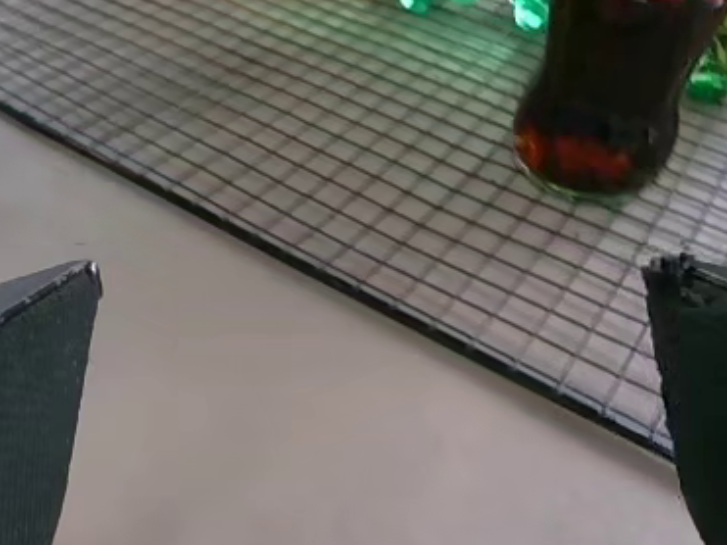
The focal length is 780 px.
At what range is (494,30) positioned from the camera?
0.358 metres

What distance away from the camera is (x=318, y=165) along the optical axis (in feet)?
0.890

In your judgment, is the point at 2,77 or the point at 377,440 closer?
the point at 377,440

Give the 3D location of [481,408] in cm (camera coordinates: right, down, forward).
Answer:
(3.1, 3.5, 20.8)

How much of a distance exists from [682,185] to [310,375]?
16.1 centimetres

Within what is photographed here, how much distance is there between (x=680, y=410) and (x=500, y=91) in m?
0.245

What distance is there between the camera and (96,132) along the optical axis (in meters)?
0.275

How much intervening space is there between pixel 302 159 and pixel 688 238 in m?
0.133

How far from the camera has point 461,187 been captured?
272 mm

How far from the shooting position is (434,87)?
31.7 cm

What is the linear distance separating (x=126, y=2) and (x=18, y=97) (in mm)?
90

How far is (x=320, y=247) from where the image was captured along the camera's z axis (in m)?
0.241

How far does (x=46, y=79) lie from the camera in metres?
0.297

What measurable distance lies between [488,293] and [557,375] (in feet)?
0.108

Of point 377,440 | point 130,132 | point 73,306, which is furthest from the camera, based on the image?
point 130,132

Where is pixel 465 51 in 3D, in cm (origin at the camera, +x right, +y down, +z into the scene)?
(4.6, -9.9, 34.2)

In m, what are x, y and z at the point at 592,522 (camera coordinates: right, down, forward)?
(0.053, 0.058, 0.189)

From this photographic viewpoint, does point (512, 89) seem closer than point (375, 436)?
No

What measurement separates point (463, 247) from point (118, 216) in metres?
0.113

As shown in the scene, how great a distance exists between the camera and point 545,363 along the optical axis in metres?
0.218

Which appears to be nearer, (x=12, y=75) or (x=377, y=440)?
(x=377, y=440)

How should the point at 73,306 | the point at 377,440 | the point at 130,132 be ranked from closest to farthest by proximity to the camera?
the point at 73,306 → the point at 377,440 → the point at 130,132

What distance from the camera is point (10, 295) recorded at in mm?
81
